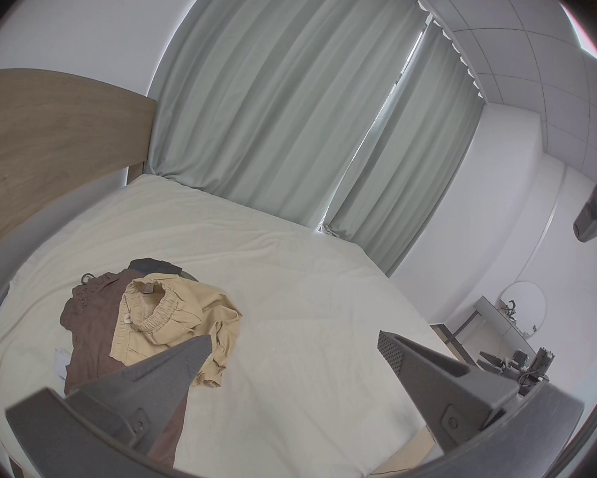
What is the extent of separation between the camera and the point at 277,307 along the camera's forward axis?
575mm

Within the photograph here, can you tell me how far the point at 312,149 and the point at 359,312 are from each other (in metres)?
1.107

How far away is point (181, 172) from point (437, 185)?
2472 millimetres

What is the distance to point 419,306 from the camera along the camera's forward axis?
1.842m

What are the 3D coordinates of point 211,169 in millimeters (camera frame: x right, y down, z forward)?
(-583, -477, 1101)

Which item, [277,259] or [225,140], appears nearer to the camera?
[277,259]

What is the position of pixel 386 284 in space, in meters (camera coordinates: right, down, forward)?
(0.675, 0.339, 1.279)

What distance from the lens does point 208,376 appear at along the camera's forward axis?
259 millimetres

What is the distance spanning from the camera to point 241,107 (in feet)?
3.207

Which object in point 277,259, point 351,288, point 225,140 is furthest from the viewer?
point 225,140

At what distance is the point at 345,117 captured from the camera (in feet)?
3.861

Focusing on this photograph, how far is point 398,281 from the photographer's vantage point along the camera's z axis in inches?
84.66

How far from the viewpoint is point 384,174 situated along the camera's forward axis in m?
1.480

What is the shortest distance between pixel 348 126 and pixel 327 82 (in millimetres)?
351

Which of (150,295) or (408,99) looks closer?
(150,295)

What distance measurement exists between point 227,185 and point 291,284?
900mm

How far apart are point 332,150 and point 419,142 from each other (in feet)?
3.046

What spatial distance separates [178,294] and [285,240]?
0.810 metres

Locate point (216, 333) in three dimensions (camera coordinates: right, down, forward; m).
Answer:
(-0.178, 0.206, 0.344)

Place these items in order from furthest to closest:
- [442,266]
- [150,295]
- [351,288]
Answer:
[442,266]
[351,288]
[150,295]

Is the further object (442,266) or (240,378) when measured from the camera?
(442,266)

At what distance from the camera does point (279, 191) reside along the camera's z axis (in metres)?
1.354

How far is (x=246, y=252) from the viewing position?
765 mm
